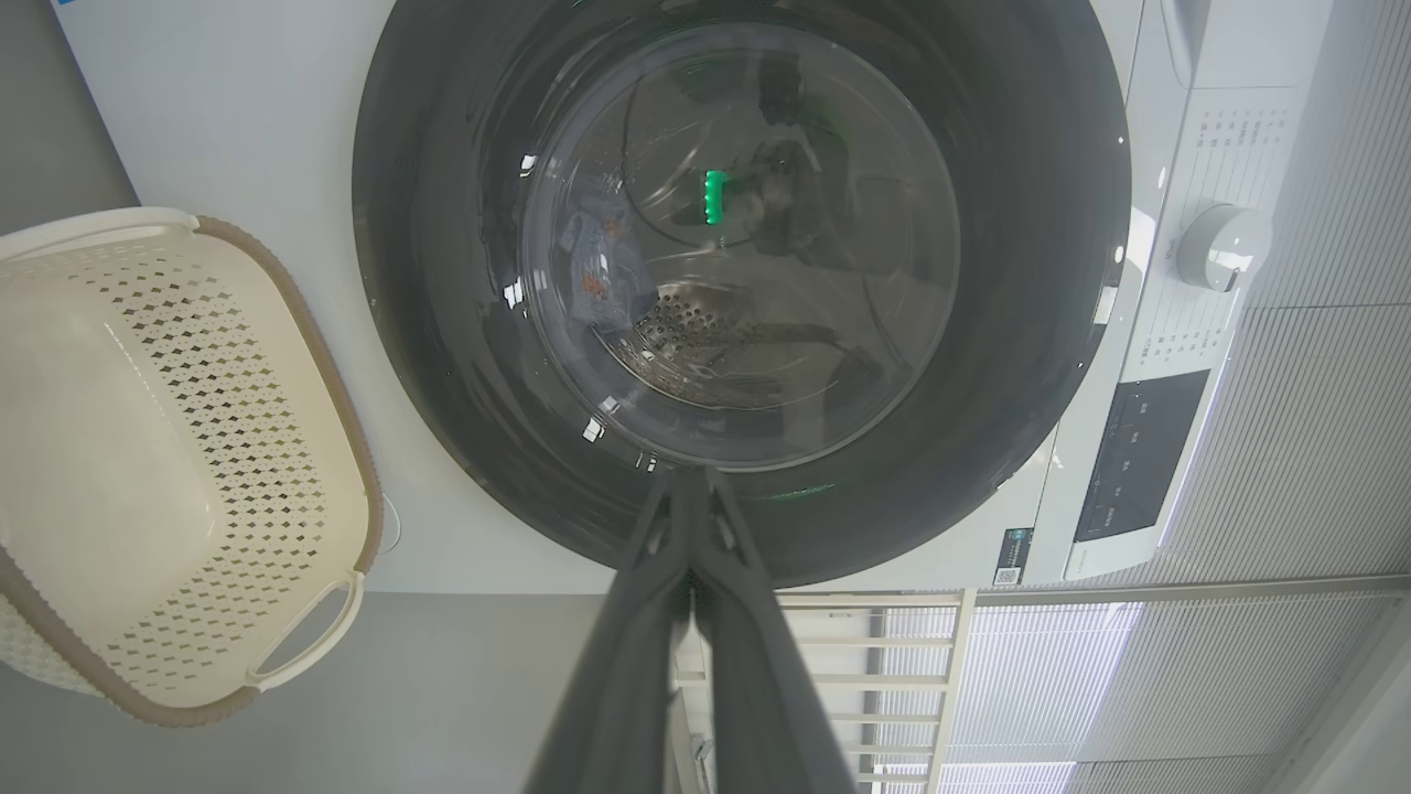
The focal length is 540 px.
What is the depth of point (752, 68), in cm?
32.9
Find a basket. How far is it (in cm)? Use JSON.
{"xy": [193, 497], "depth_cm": 44.1}
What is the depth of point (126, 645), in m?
0.353
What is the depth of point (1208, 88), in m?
0.308
